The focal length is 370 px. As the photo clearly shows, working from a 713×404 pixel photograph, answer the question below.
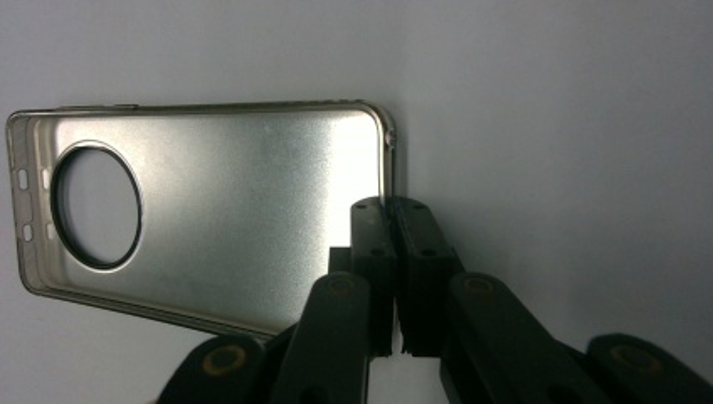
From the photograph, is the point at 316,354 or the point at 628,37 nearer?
the point at 316,354

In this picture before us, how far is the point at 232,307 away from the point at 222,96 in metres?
0.075

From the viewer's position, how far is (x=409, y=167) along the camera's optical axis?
0.104 metres

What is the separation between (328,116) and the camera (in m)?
0.099

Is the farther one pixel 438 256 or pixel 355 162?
pixel 355 162

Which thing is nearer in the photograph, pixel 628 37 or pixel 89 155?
pixel 628 37

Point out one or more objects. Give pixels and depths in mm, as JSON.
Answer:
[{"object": "phone case", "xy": [219, 194], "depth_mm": 123}]

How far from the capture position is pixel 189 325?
5.45 inches

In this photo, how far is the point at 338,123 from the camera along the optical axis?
3.86 inches

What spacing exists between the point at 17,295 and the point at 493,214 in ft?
0.814

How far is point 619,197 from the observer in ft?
0.293

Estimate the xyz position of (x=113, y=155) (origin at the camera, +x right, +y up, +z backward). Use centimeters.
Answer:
(-9.8, 1.9, -14.6)

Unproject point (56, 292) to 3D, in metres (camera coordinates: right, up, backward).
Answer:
(-0.142, -0.042, -0.170)

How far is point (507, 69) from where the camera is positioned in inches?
3.81

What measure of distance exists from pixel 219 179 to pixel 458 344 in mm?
91

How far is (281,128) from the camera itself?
104 mm

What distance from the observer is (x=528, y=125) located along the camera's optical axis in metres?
0.096

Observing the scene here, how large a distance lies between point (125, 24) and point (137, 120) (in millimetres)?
46
